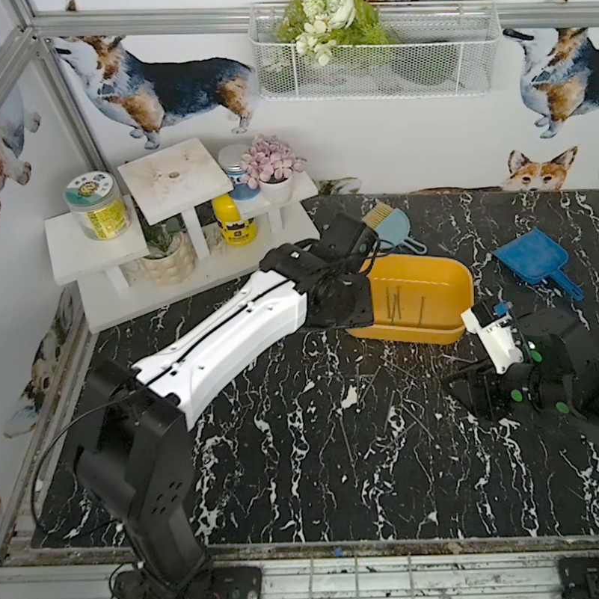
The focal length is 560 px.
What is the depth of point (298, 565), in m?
0.78
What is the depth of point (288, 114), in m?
1.12
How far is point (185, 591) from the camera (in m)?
0.64
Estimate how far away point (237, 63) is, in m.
1.03
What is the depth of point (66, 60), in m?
1.01
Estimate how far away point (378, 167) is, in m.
1.24
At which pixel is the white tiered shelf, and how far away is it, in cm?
(180, 235), 105.1 cm
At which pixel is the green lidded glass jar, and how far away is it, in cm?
(95, 197), 90.2 cm
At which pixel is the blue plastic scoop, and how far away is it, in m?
(536, 256), 1.135 m
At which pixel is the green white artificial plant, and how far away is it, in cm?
(327, 14), 80.4 cm
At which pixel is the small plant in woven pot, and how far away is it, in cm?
(169, 261), 102.4 cm
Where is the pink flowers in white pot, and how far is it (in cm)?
(268, 165), 92.9 cm
